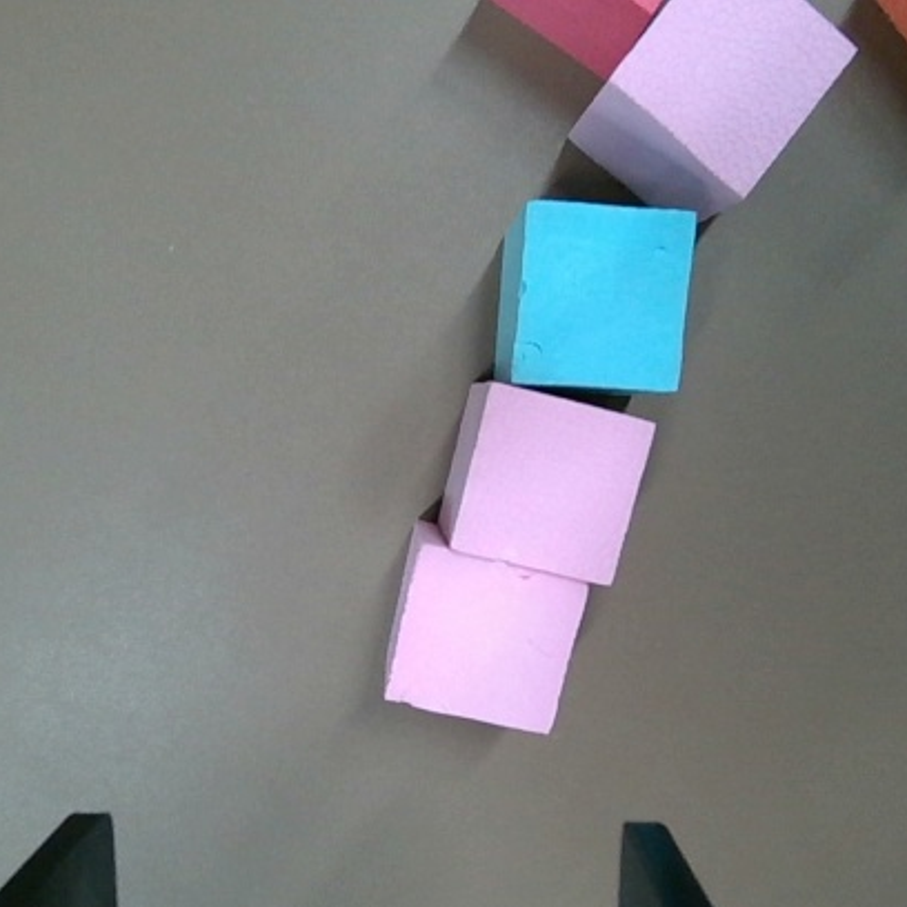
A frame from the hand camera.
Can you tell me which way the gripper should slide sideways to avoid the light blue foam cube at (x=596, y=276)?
left

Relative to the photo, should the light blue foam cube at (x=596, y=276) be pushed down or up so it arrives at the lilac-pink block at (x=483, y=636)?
down

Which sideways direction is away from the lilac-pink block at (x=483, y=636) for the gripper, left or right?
left

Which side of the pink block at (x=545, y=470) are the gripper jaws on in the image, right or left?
left

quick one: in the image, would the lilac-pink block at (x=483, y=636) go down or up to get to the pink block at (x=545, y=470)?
up

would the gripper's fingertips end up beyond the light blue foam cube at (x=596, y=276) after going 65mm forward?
nope

